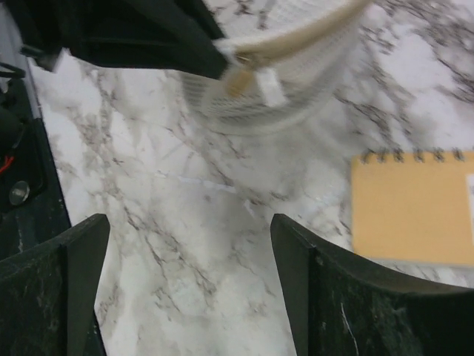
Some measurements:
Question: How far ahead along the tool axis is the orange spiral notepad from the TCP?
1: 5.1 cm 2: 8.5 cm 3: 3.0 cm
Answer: 1

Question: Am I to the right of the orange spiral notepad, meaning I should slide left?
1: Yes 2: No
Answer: 2

